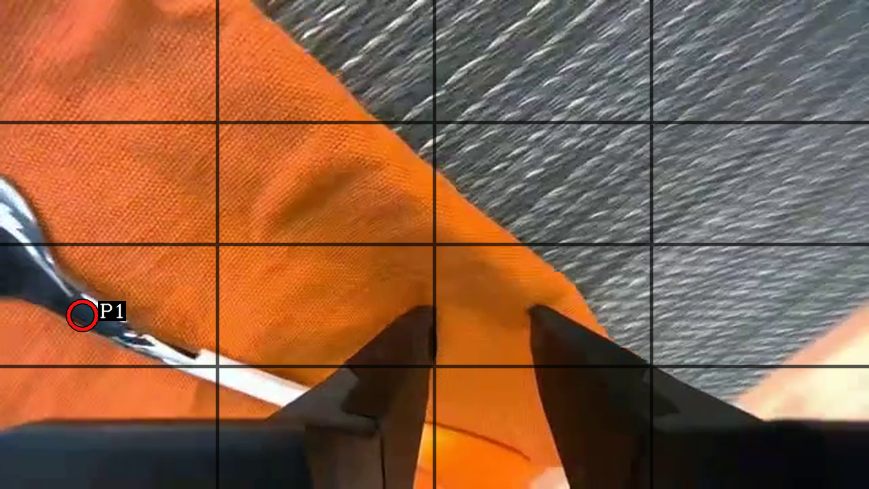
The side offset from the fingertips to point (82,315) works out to 8 centimetres to the left.
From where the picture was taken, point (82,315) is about 9 centimetres away.
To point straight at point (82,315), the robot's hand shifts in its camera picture up.
